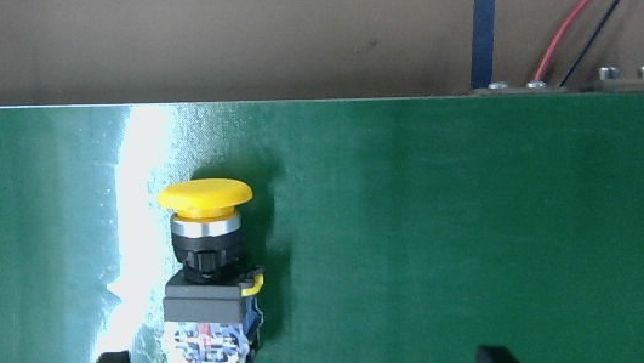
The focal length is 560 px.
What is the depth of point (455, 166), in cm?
23.1
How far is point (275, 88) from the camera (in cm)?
31.3
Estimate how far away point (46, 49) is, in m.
0.34
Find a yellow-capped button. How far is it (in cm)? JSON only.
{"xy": [205, 199], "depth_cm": 22.7}
